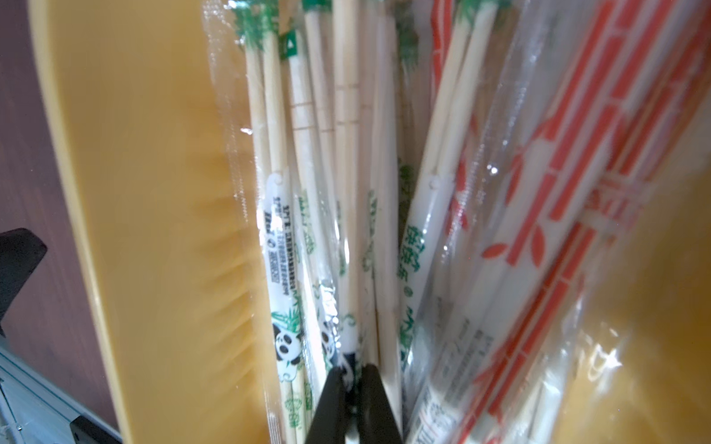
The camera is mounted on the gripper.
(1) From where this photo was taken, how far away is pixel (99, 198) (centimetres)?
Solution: 7.7 centimetres
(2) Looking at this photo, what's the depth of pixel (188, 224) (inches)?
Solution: 3.9 inches
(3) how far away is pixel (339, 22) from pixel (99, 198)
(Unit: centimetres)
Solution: 7.2 centimetres
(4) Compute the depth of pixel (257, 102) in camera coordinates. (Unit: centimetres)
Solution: 9.0 centimetres
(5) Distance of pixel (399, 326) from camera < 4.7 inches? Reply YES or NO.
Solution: YES
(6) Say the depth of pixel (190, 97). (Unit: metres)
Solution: 0.089 metres
